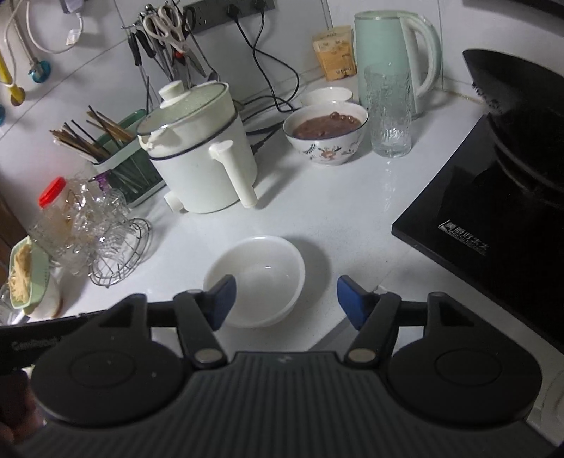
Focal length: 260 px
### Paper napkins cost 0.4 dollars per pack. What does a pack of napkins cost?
0.4 dollars

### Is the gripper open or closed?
The gripper is open, with a gap between its fingers.

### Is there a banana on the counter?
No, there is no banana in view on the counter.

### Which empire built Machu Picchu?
The Inca Empire

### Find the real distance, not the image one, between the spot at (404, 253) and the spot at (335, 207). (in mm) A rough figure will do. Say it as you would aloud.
one hundred twenty-seven millimetres

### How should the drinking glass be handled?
Grip it gently around its sides and keep it upright, since glass can break.

